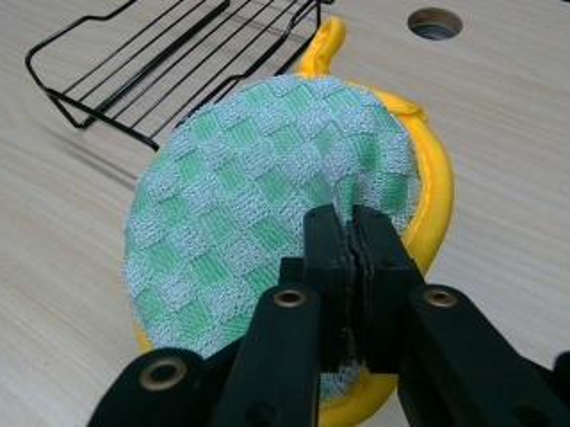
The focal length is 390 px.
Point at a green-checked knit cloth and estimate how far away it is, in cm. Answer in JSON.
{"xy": [298, 146], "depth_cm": 12.5}
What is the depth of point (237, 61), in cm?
33.9
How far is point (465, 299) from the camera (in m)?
0.071
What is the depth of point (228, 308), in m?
0.107
